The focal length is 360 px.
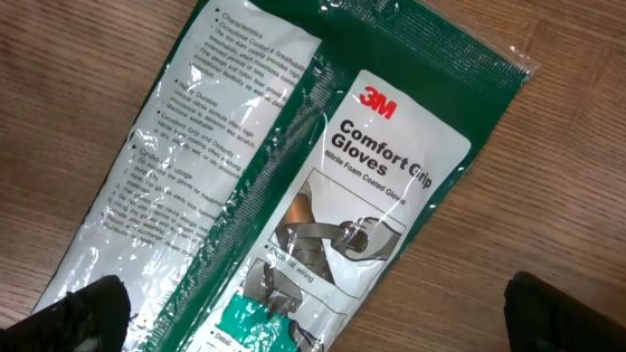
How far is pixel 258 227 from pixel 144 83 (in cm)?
8.5

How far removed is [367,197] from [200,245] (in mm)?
77

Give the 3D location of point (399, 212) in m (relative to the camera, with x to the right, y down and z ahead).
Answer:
(0.038, 0.016, 0.159)

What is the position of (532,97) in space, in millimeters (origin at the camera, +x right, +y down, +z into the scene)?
(103, -37, 168)

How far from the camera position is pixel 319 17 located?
0.504ft

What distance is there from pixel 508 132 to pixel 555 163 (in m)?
0.028

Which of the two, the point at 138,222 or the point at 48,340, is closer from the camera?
the point at 48,340

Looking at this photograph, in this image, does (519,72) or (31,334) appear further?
(519,72)

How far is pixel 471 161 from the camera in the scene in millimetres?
164

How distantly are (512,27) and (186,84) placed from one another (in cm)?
14.9

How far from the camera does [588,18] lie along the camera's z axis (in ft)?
0.534

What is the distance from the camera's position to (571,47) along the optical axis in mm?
164

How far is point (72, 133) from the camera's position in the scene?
17.1 cm

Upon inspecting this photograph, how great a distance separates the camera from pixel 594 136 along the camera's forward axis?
0.170m

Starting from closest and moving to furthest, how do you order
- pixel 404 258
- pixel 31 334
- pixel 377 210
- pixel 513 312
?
pixel 31 334 → pixel 513 312 → pixel 377 210 → pixel 404 258

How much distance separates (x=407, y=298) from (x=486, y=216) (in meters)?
0.056

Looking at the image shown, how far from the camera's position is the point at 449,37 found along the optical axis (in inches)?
6.13

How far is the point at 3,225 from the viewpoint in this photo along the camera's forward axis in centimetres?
17.6

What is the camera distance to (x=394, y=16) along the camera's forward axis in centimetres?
15.4

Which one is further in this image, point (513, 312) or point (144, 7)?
point (144, 7)

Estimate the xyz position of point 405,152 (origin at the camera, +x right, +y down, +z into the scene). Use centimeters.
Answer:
(4.0, -1.0, 15.6)

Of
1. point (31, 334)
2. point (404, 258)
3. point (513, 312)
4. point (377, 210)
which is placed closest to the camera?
point (31, 334)

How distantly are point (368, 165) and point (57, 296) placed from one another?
153 millimetres
